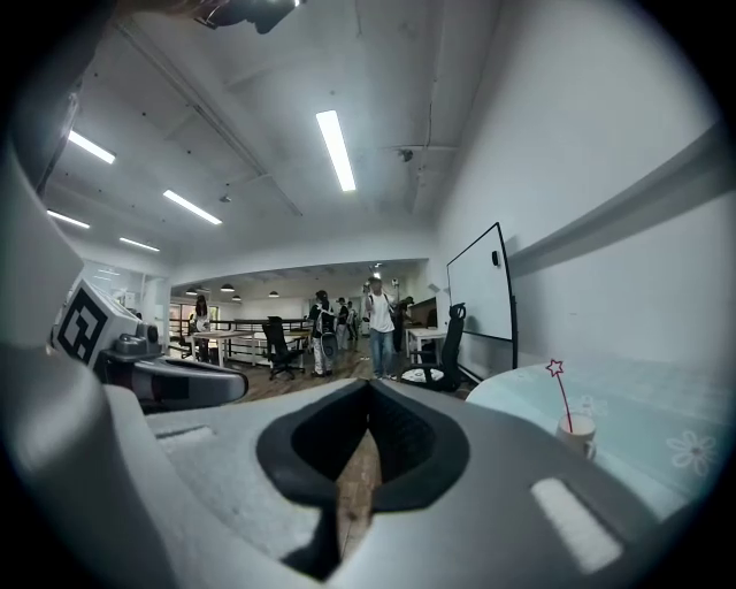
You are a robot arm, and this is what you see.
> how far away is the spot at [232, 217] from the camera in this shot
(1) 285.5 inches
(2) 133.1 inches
(2)
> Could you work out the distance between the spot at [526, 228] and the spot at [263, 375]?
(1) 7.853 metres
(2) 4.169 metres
(2)
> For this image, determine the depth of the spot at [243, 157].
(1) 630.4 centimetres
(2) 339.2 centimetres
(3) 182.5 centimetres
(3)
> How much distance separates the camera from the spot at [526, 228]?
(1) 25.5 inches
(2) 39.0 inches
(2)
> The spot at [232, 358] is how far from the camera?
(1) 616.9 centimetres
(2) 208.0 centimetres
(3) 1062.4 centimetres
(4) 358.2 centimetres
(4)
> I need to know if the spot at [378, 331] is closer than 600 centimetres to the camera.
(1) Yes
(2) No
(1)
